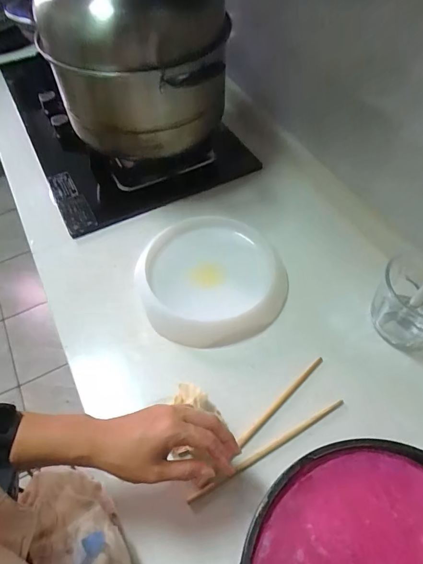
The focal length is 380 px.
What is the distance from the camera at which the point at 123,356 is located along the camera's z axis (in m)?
0.56

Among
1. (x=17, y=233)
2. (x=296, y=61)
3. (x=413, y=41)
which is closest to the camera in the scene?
(x=413, y=41)

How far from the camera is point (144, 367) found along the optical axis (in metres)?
0.55

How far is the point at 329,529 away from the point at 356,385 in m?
0.20

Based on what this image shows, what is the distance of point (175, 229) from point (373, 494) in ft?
1.55

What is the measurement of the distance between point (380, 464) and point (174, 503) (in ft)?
0.79

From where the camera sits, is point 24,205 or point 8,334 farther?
point 8,334

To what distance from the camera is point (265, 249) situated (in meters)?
0.62

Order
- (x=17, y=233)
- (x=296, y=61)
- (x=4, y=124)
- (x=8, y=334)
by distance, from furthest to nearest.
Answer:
1. (x=17, y=233)
2. (x=8, y=334)
3. (x=4, y=124)
4. (x=296, y=61)

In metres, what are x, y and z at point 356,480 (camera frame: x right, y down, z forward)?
(0.158, 0.217, 0.416)

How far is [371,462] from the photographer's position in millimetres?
425

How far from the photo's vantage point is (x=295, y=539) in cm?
38.6

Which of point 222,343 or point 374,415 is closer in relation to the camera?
point 374,415

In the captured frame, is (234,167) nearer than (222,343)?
No

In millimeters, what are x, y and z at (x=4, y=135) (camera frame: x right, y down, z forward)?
(-430, -305, 790)

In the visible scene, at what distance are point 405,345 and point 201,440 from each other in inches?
14.48

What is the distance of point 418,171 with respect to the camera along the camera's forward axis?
583mm

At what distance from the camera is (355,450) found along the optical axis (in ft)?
1.41

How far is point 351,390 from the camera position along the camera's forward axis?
0.53 m

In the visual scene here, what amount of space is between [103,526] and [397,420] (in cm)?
37.8

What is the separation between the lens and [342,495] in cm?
40.8

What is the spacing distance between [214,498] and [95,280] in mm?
371

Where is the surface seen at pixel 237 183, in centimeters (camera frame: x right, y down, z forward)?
(5.2, -19.5, 75.3)
